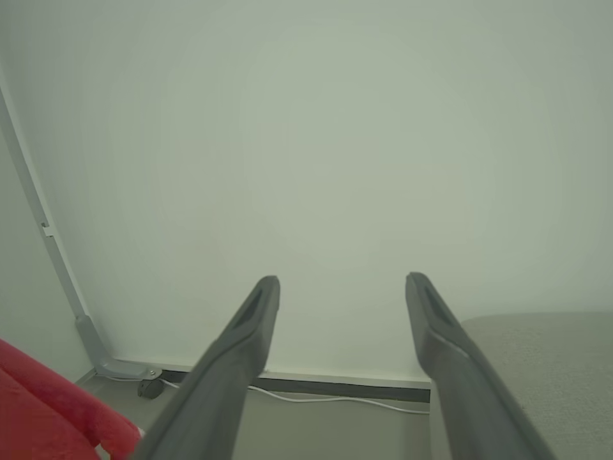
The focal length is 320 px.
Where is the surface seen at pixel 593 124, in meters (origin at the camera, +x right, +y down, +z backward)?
(0.465, -0.172, -0.458)

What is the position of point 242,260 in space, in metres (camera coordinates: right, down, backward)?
(-0.147, 0.071, -0.752)

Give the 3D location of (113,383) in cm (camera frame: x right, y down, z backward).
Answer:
(-57.7, 45.9, -98.3)

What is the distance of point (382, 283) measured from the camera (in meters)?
0.68

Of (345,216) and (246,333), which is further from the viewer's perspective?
(345,216)

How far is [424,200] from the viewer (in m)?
0.58

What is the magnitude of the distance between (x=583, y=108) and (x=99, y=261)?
1.10 m

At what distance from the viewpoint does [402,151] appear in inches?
22.14

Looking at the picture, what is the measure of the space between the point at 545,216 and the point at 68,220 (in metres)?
1.07

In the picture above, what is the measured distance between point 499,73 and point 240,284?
679 millimetres

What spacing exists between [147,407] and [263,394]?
12.45 inches

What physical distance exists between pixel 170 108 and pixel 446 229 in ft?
1.97

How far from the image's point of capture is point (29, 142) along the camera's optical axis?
769 mm

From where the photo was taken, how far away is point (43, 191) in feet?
2.67

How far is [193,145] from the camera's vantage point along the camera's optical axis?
67.2 centimetres

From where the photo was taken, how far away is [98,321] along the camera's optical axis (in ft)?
3.13

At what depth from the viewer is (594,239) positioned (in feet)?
1.70

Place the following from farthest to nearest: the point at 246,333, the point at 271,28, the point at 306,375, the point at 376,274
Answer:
the point at 306,375, the point at 376,274, the point at 271,28, the point at 246,333

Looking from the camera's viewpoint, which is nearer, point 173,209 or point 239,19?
point 239,19

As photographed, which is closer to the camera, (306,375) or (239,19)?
(239,19)

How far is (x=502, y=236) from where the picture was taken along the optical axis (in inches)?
22.22

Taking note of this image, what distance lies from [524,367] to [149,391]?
0.93m

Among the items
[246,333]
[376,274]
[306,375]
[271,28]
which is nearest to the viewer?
[246,333]
